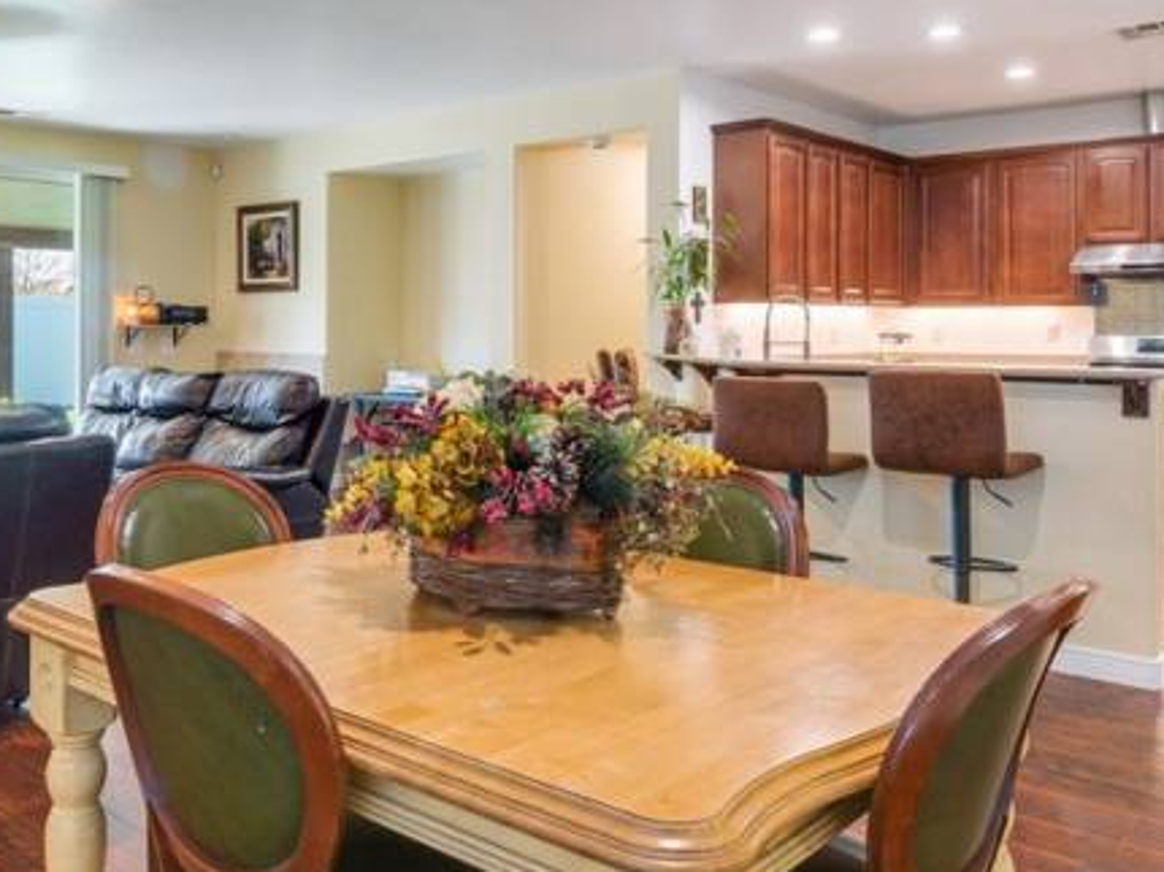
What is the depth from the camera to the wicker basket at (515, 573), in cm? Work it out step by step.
Edge pixels: (408, 568), (623, 568)
True size across the line of sight ≈ 30.9 cm
Apparent size = 623 − 408 = 215 px
Focal length ≈ 1140 px
Depth = focal length × true size / apparent size = 1140 × 30.9 / 215 = 163.8 cm
